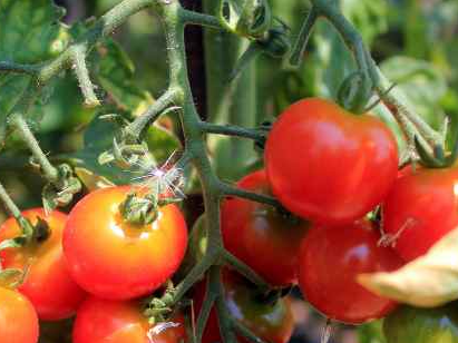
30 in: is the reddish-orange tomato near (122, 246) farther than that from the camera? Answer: Nope
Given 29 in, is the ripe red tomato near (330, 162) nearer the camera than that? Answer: Yep
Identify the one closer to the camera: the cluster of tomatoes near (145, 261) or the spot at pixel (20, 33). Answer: cluster of tomatoes near (145, 261)
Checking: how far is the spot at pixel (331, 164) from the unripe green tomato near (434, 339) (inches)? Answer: 2.1
